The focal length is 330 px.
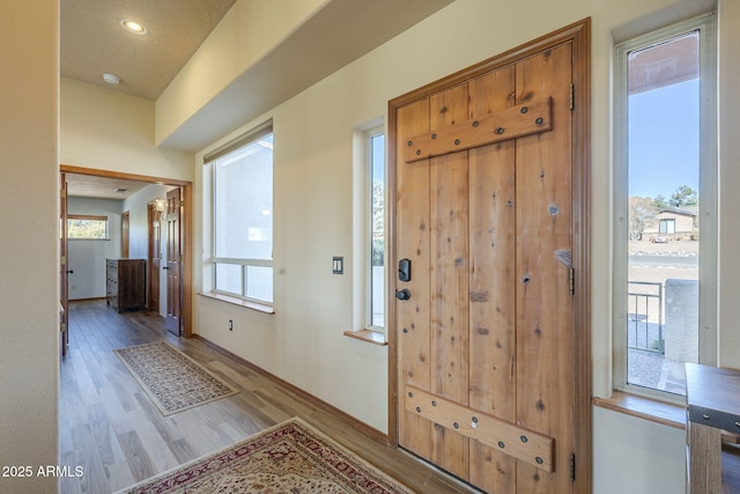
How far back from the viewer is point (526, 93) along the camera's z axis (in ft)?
4.85

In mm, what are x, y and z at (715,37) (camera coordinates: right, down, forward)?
(1231, -746, 1182)

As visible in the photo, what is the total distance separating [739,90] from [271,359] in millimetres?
3266

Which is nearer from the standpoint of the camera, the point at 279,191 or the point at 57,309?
the point at 57,309

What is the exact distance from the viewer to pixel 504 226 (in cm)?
155

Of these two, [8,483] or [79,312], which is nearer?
[8,483]

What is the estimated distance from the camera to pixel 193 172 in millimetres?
4465

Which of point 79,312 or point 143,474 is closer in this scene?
point 143,474

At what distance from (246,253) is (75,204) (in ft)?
21.8

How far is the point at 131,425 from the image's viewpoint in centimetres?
227

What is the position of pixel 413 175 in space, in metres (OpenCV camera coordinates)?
(0.25, -0.41, 1.91)

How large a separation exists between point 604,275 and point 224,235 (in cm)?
409

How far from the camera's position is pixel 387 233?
206cm

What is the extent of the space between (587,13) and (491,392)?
167 cm

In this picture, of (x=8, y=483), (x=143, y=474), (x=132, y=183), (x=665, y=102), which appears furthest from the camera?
(x=132, y=183)

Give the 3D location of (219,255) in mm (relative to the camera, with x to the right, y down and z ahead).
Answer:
(-1960, 105, 4305)

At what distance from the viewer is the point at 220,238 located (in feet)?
14.2

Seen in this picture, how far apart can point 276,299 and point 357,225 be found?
46.4 inches

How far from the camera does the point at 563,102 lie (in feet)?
4.51

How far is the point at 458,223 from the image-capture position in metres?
1.71

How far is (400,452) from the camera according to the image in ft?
6.40

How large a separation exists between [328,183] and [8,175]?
5.43ft

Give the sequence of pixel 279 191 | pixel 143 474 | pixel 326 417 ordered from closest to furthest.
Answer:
pixel 143 474 < pixel 326 417 < pixel 279 191
